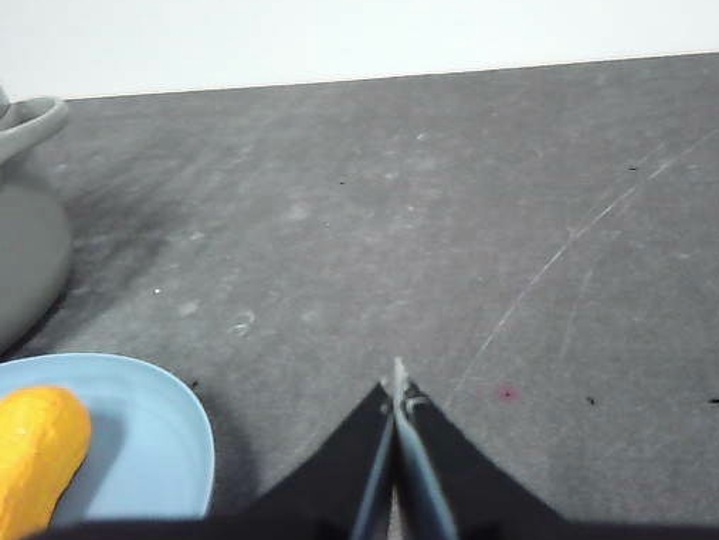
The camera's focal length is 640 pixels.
### Depth to the corn at column 10, row 481, please. Report lengths in centimetres.
24.7 cm

### How much further from the lens than the plate at column 158, row 431 is the point at column 350, row 40 (centimetres)?
43.3 cm

### Give me the depth of the point at column 543, row 124. Report lengths in centimetres.
57.3 cm

